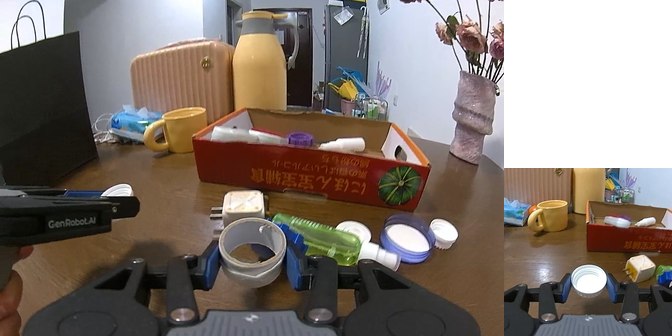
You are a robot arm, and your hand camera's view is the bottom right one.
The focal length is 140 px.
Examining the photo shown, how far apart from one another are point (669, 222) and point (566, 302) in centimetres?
46.3

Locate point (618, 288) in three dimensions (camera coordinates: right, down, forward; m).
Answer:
(0.025, 0.031, 0.112)

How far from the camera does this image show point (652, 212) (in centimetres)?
48.7

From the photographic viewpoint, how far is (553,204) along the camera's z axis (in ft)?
1.431

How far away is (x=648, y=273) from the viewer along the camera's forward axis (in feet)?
0.782

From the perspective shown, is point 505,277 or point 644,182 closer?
point 505,277

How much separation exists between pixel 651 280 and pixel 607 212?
1.053ft

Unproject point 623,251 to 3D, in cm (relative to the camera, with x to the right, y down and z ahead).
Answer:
(8.5, 0.0, 32.3)

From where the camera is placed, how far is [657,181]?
1.264 m

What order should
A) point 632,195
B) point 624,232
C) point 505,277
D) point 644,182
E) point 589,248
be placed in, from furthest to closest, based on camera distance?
point 632,195
point 644,182
point 589,248
point 624,232
point 505,277

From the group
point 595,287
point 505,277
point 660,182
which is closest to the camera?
point 595,287

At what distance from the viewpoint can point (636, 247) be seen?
0.315m

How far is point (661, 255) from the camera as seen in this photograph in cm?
31.9

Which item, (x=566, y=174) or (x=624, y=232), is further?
(x=566, y=174)

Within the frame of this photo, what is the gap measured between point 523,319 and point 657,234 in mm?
314

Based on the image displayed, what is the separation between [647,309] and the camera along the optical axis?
191mm

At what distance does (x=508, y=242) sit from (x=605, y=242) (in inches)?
10.38

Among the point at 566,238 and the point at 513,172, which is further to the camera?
the point at 513,172

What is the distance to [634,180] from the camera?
6.265 ft

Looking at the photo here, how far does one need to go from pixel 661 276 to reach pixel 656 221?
37.4 centimetres

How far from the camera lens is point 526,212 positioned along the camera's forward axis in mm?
440

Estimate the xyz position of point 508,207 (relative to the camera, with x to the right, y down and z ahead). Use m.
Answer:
(-0.272, -0.146, 0.399)

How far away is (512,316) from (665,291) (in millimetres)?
98
